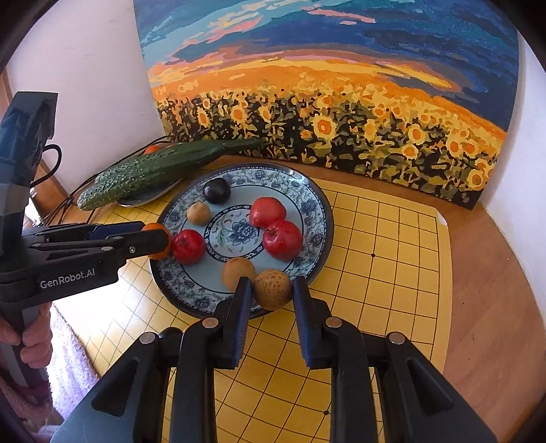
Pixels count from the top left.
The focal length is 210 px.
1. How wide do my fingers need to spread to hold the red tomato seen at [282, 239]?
Width-wise, the red tomato seen at [282, 239] comes in at 0.031 m.
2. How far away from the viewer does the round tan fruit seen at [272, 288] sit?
The estimated depth of the round tan fruit seen at [272, 288] from the camera is 0.112 m.
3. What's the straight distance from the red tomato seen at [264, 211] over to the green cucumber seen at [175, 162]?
From the red tomato seen at [264, 211] to the green cucumber seen at [175, 162] it is 0.134 m.
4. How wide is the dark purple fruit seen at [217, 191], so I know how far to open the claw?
Edge to edge, the dark purple fruit seen at [217, 191] spans 0.029 m.
